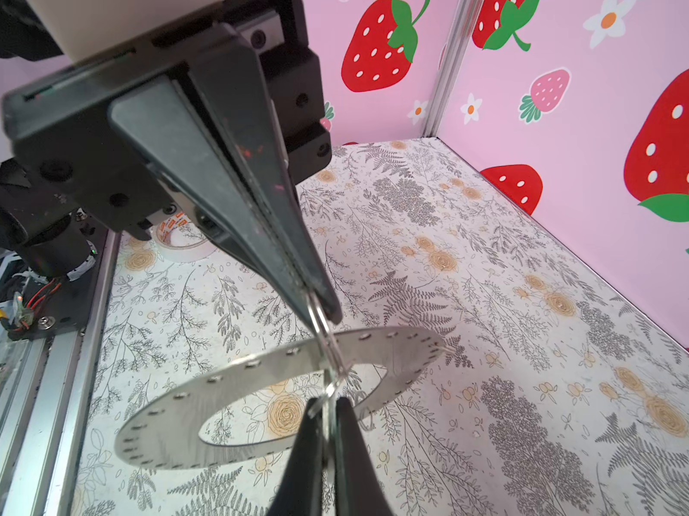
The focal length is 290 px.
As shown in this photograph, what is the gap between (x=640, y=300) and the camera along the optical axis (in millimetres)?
482

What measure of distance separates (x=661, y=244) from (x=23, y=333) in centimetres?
83.1

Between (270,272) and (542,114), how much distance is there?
678 millimetres

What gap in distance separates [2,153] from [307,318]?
1.232 ft

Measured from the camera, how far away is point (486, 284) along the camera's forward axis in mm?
452

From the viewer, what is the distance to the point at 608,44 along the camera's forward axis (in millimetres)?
459

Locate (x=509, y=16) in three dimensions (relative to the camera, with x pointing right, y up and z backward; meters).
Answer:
(0.325, 0.448, -0.579)

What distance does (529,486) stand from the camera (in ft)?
0.945

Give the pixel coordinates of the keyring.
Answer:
(234, 385)

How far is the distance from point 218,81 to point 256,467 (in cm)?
29.6

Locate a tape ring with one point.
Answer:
(181, 244)

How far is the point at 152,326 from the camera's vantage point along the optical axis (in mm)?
339

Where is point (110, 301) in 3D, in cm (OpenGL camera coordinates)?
(-29.6, -5.1, -35.2)

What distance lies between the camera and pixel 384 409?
1.030 feet

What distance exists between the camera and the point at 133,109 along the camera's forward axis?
0.251ft

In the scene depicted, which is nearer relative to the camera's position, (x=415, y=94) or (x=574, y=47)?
(x=574, y=47)

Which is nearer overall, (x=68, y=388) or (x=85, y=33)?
(x=85, y=33)

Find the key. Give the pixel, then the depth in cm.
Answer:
[326,396], 9.0 cm

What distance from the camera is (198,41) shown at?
8.5cm

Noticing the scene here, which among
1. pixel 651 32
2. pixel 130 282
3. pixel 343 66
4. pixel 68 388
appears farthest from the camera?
pixel 343 66
